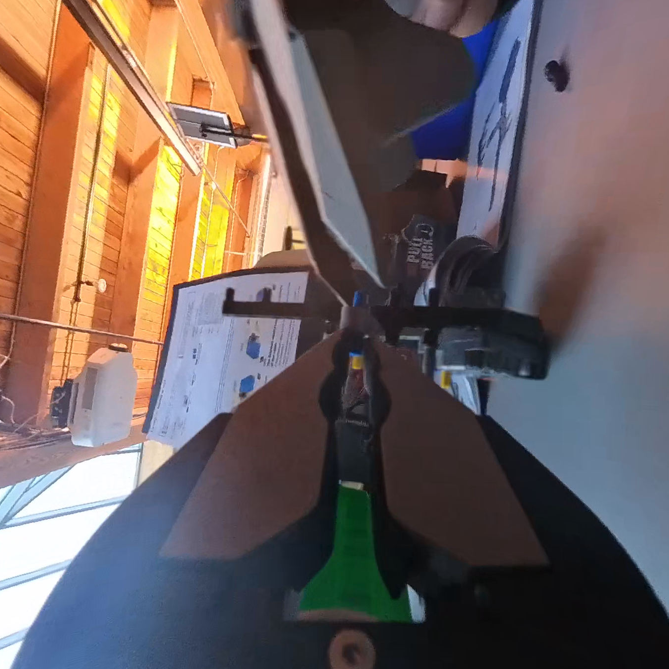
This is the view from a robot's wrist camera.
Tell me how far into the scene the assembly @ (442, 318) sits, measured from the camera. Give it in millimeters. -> 163 millimeters.
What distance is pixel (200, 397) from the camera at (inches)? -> 25.3 inches.
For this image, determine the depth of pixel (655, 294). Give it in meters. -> 0.121 meters.
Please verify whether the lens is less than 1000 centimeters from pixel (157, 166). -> Yep.
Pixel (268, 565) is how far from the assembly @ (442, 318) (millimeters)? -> 123 millimeters.
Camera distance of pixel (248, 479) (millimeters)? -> 77 millimeters.
